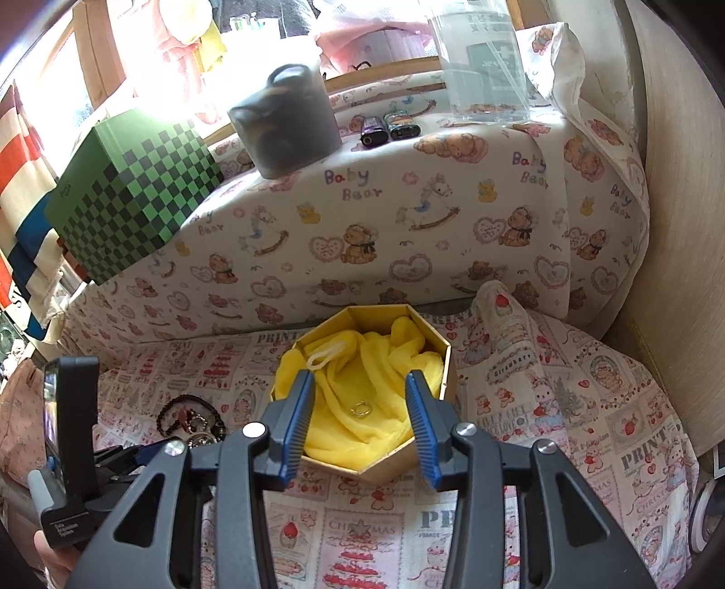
[request] At what distance from the camera does the point at [446, 217] appear in cm? No need to be exact. Number only.
[reply] 19
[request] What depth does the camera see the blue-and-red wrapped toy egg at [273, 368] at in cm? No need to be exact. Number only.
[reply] can't see any blue-and-red wrapped toy egg
[request] Locate a grey container with one point.
[reply] [286, 132]
